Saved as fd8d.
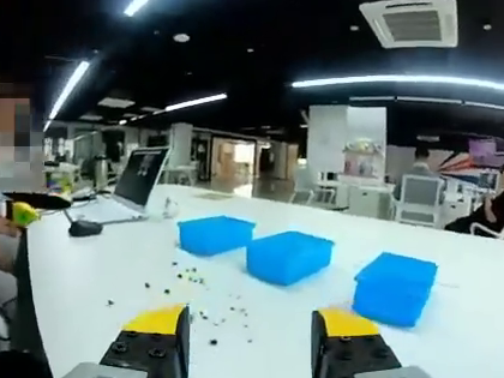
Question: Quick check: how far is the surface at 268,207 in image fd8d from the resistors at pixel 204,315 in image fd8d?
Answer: About 0.9 m

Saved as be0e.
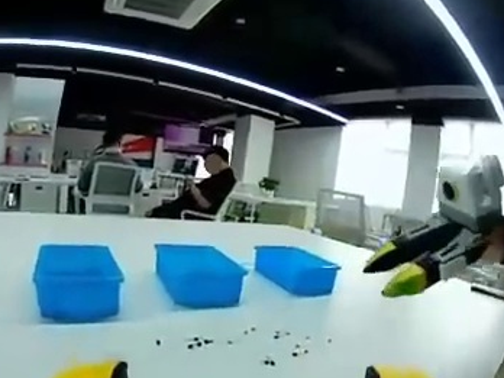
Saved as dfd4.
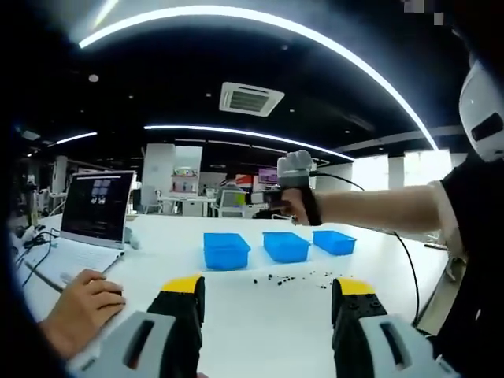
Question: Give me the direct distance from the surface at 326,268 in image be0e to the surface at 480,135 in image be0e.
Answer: About 4.6 m

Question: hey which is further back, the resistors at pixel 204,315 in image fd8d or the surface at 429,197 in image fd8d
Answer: The surface at 429,197 in image fd8d

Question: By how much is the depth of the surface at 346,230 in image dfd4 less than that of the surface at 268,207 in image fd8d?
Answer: 0.2 m

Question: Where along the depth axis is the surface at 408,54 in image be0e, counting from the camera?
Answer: About 2.8 m

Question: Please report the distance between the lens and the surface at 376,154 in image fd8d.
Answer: About 3.7 m

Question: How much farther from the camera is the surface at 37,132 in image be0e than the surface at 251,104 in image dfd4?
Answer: 0.8 m

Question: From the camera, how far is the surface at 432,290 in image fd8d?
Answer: About 0.4 m

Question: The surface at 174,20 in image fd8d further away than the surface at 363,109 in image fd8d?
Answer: No

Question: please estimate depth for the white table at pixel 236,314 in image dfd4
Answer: About 0.2 m

